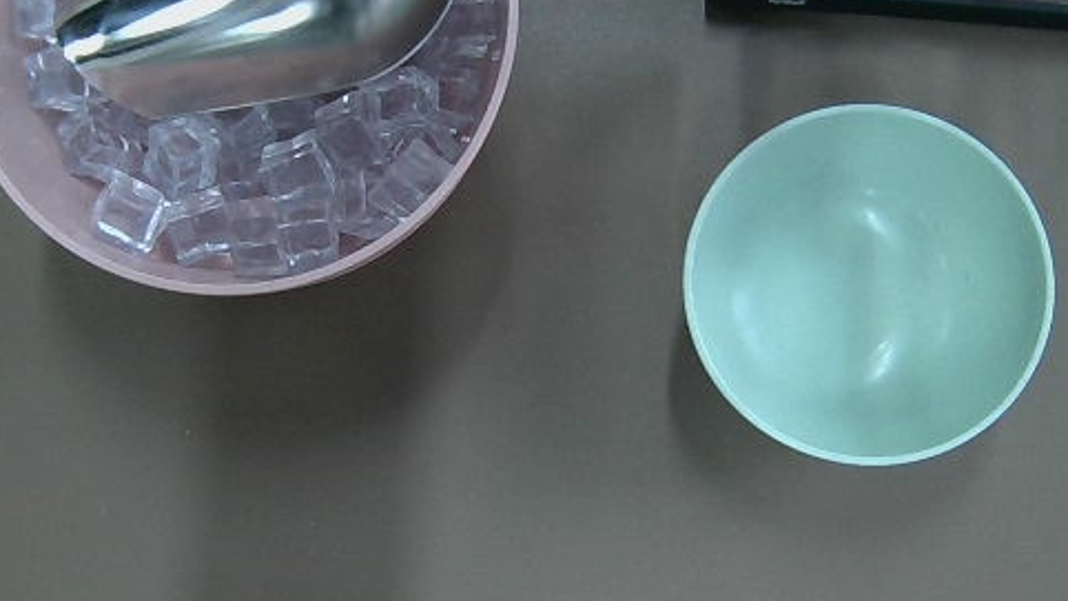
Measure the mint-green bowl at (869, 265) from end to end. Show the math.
True span ≈ 13.5 cm
Opposite edges: (685, 284), (1053, 284)
Apparent span = 1053 − 685 = 368 px
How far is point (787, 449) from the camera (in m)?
0.432
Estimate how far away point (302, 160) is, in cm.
38.7
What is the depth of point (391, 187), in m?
0.380
